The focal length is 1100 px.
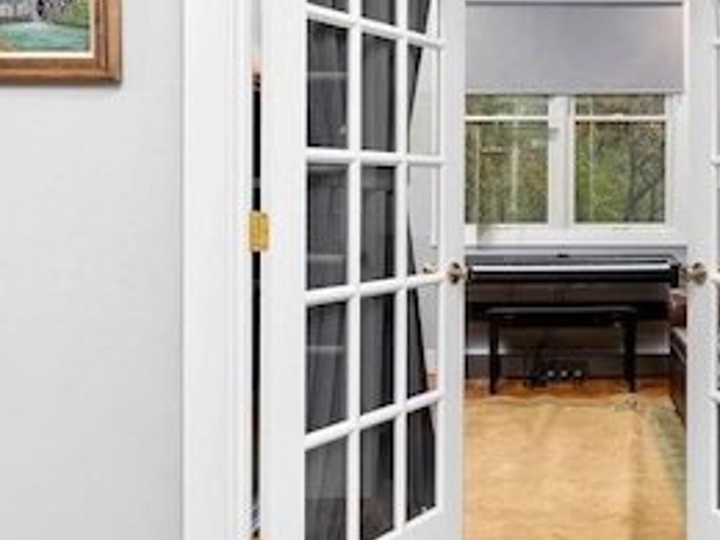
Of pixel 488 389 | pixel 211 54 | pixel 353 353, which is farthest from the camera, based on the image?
pixel 488 389

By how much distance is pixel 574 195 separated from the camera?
674 cm

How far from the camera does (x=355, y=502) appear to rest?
262 centimetres

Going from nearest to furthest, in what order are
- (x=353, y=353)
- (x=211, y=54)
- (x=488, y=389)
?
1. (x=211, y=54)
2. (x=353, y=353)
3. (x=488, y=389)

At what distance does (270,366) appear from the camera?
2.33m

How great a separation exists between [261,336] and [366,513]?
1.97 ft

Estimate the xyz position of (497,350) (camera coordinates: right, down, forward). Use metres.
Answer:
(0.77, 0.45, 6.18)

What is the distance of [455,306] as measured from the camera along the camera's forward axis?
9.88 feet

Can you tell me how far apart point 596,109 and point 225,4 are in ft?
15.8

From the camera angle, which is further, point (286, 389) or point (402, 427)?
point (402, 427)

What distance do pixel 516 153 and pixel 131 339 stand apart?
4.82m

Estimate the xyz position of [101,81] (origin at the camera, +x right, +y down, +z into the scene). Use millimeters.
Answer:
(-483, -362, 2236)

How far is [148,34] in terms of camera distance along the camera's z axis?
87.4 inches

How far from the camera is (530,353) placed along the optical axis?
6483 mm

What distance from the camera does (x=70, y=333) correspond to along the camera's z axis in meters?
2.27

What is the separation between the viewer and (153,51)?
7.28ft

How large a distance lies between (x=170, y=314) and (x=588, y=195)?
4.86 m

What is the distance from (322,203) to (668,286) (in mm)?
4019

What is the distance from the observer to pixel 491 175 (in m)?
6.81

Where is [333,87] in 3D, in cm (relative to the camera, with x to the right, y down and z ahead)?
(-5, -41, 255)

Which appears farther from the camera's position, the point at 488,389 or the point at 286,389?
the point at 488,389

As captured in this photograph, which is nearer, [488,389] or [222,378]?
[222,378]

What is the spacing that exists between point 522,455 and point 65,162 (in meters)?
2.83
